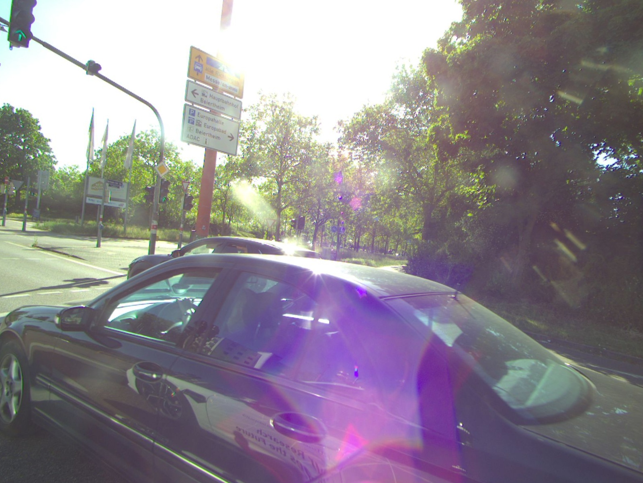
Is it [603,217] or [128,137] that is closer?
[603,217]

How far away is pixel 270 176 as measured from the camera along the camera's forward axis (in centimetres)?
3968

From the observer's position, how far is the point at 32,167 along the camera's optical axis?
55.4 m

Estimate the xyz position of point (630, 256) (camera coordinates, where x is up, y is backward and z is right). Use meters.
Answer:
(-0.52, -13.50, 10.97)

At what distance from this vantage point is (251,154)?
3497 centimetres

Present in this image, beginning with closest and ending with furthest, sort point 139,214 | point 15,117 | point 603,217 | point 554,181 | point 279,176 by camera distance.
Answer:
point 554,181
point 603,217
point 279,176
point 15,117
point 139,214

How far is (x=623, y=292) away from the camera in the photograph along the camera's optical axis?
11254 mm

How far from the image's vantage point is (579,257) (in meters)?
13.7

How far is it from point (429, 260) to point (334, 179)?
63.9ft

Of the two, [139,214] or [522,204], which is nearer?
[522,204]

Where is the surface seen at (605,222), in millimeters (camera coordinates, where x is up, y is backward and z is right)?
(689, -14458, 10751)

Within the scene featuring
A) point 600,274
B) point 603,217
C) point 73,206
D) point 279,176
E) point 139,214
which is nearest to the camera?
point 600,274

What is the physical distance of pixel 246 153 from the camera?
34.5 meters

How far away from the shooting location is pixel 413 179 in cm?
3319

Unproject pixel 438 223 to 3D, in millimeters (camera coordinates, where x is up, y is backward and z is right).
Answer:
(1422, -33091, 9907)

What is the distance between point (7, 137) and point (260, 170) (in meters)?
48.6

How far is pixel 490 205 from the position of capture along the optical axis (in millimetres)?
12639

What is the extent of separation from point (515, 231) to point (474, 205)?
2.50 metres

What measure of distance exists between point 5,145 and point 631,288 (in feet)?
234

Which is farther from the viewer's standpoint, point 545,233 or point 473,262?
point 545,233

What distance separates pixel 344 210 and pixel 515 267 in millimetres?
18544

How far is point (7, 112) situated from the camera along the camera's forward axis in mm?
56651

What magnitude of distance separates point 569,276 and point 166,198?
13719 millimetres
